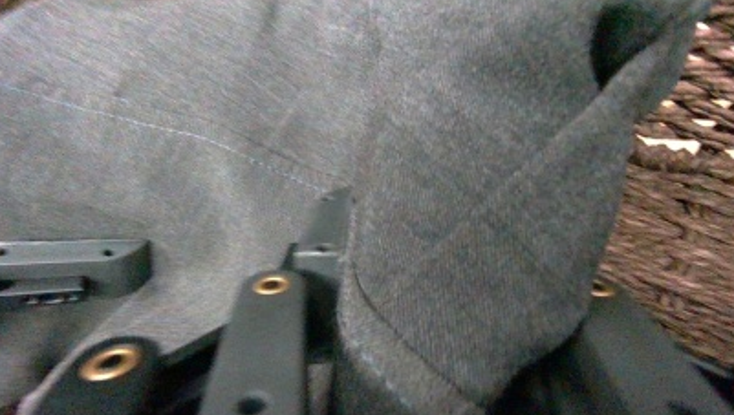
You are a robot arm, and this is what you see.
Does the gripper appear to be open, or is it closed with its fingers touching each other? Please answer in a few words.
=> Open, with its fingers apart.
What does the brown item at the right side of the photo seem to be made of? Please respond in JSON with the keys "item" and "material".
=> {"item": "brown woven item", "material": "wicker or a similar woven fibre"}
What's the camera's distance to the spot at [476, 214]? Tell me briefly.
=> 5.9 centimetres or so.
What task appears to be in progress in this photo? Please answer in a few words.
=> Handling a garment or fabric.
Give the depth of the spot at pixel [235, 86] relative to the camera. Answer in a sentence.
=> That's 14.3 centimetres.
